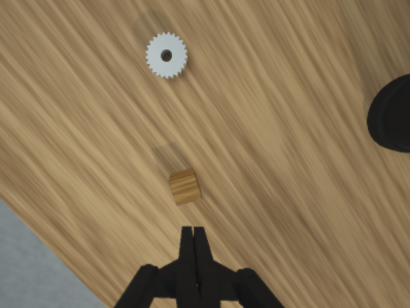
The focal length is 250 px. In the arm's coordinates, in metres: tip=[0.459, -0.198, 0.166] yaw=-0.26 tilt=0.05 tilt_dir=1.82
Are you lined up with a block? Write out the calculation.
Block: at (184, 187)
Going straight down, the gripper lands at: (188, 155)
Offset right in the image ≈ -0.003 m
Offset up in the image ≈ -0.032 m
Image right, in the arm's axes = (cos(yaw), sin(yaw)) = (cos(-0.26), sin(-0.26)) = (0.966, -0.257)
Image up, in the arm's axes = (-sin(yaw), cos(yaw)) = (0.257, 0.966)
Move = offset right × image right + offset up × image up = -0.003 × (0.966, -0.257) + (-0.032) × (0.257, 0.966) = (-0.011, -0.030) m
Goal = tip + move = (0.459, -0.198) + (-0.011, -0.030) = (0.448, -0.228) m
Length of the move = √((-0.011)² + (-0.030)²) = 0.032 m
Lined up (within 0.02 m)? 0.032 ≥ 0.02, so no
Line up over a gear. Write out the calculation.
Gear: at (166, 46)
Going straight down, the gripper lands at: (188, 155)
Offset right in the image ≈ -0.029 m
Offset up in the image ≈ 0.125 m
Image right, in the arm's axes = (cos(yaw), sin(yaw)) = (cos(-0.26), sin(-0.26)) = (0.966, -0.257)
Image up, in the arm's axes = (-sin(yaw), cos(yaw)) = (0.257, 0.966)
Move = offset right × image right + offset up × image up = -0.029 × (0.966, -0.257) + 0.125 × (0.257, 0.966) = (0.004, 0.128) m
Goal = tip + move = (0.459, -0.198) + (0.004, 0.128) = (0.463, -0.070) m
Length of the move = √(0.004² + 0.128²) = 0.128 m
Lined up before the move (within 0.02 m)? 0.128 ≥ 0.02, so no
